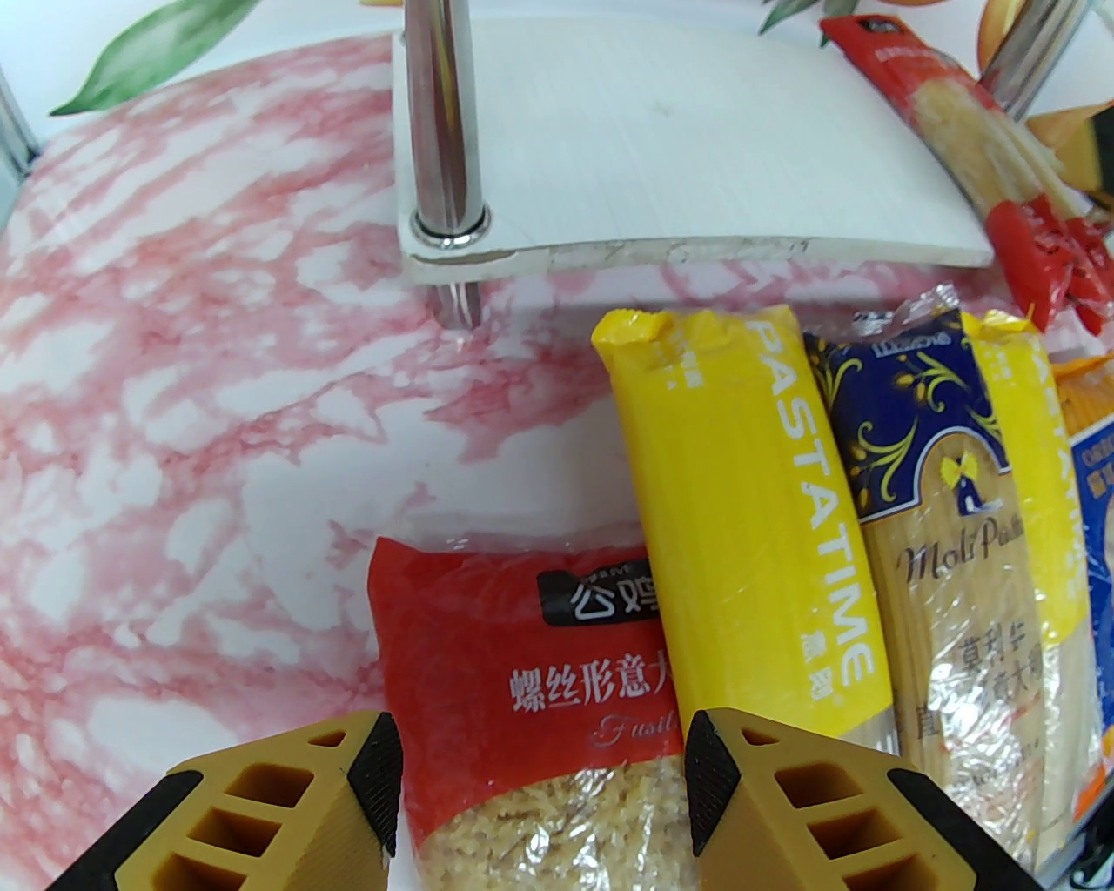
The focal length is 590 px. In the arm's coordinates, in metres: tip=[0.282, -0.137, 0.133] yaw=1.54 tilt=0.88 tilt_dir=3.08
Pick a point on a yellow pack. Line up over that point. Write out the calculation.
Yellow pack: at (740, 521)
Where the gripper would land: (500, 705)
Gap right in the image ≈ 0.069 m
Gap up in the image ≈ 0.051 m
Image right, in the arm's axes = (cos(yaw), sin(yaw)) = (cos(1.54), sin(1.54)) = (0.031, 1.000)
Image up, in the arm's axes = (-sin(yaw), cos(yaw)) = (-1.000, 0.031)
Move = gap right · image right + gap up · image up = 0.069 · (0.031, 1.000) + 0.051 · (-1.000, 0.031) = (-0.049, 0.071) m
Target = tip + move = (0.282, -0.137) + (-0.049, 0.071) = (0.233, -0.066) m
Distance to move = √((-0.049)² + 0.071²) = 0.086 m
Lined up to begin with (within 0.02 m)? 0.086 ≥ 0.02, so no
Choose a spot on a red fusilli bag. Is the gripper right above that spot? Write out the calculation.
Red fusilli bag: at (522, 662)
Where the gripper would land: (500, 705)
Gap right in the image ≈ 0.007 m
Gap up in the image ≈ 0.014 m
Image right, in the arm's axes = (cos(yaw), sin(yaw)) = (cos(1.54), sin(1.54)) = (0.031, 1.000)
Image up, in the arm's axes = (-sin(yaw), cos(yaw)) = (-1.000, 0.031)
Move = gap right · image right + gap up · image up = 0.007 · (0.031, 1.000) + 0.014 · (-1.000, 0.031) = (-0.014, 0.007) m
Target = tip + move = (0.282, -0.137) + (-0.014, 0.007) = (0.268, -0.130) m
Distance to move = √((-0.014)² + 0.007²) = 0.016 m
Lined up (within 0.02 m)? 0.016 < 0.02, so yes
